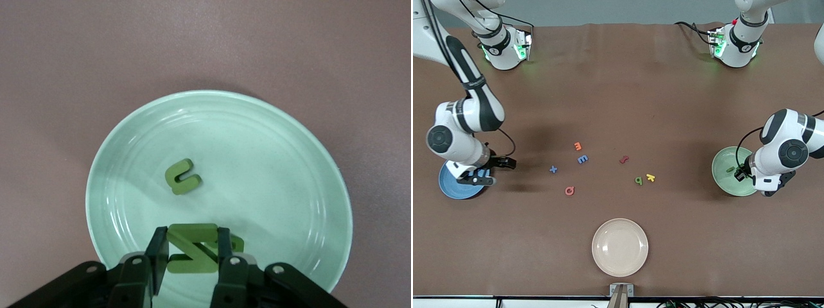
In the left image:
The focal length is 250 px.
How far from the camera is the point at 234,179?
19.5 cm

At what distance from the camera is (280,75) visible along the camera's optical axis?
0.576 feet

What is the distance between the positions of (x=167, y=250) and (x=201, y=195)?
59 millimetres

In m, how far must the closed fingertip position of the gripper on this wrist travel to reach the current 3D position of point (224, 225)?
0.049

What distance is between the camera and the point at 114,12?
0.610 ft

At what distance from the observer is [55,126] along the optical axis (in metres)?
0.219

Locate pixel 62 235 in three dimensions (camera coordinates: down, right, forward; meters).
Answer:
(0.079, -0.146, 0.248)

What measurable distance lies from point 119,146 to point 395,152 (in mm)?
202

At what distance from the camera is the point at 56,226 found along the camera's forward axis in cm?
24.6

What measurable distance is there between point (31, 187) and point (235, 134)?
20.5 centimetres

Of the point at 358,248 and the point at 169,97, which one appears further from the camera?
the point at 358,248

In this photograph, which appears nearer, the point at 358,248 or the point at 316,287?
the point at 316,287

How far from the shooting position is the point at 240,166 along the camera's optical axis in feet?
0.626

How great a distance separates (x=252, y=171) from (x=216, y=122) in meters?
0.046

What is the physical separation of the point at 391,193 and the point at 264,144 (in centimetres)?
10.0

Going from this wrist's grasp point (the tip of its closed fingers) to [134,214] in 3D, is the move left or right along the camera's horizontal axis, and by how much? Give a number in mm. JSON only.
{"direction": "left", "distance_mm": 53}

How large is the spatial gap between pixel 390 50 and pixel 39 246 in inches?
13.74

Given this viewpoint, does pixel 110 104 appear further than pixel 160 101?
Yes

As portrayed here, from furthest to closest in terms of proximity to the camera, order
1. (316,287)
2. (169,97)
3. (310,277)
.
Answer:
(310,277) > (169,97) > (316,287)

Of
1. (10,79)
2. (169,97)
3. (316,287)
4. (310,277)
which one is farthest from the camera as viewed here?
(10,79)

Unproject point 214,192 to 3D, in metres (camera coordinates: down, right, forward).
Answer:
(0.028, 0.006, 0.200)

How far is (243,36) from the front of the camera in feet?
0.571

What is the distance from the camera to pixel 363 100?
17.0 centimetres

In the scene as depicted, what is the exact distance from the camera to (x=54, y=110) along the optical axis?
21.5 centimetres

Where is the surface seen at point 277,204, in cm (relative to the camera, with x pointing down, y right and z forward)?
(3.7, 5.4, 19.2)

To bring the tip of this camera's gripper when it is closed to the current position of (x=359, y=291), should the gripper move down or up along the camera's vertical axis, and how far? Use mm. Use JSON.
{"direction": "down", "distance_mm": 49}

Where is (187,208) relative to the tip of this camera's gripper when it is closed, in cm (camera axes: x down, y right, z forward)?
(-1.9, -0.6, 4.4)
